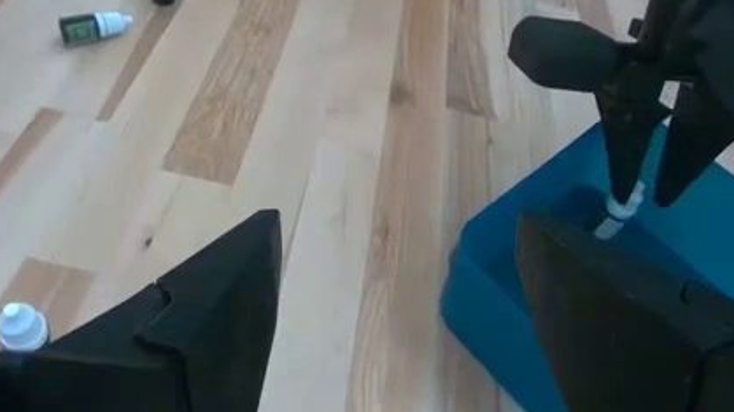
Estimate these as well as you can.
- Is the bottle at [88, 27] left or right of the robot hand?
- left
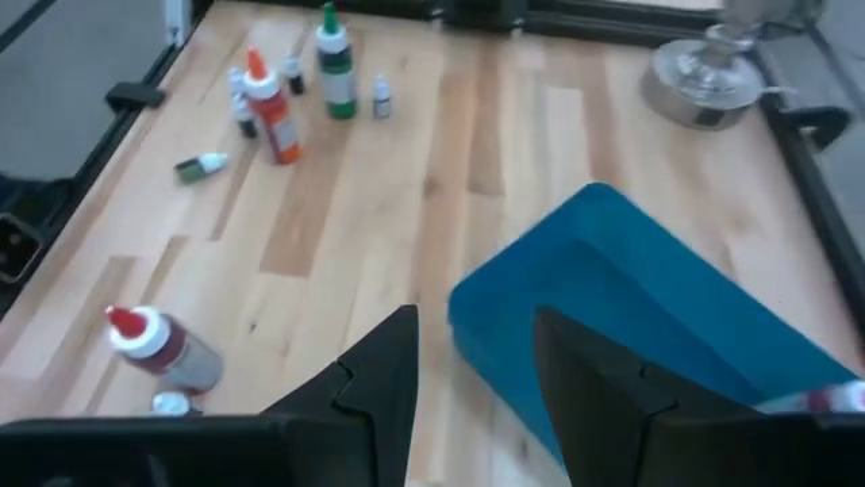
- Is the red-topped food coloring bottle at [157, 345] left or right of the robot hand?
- left
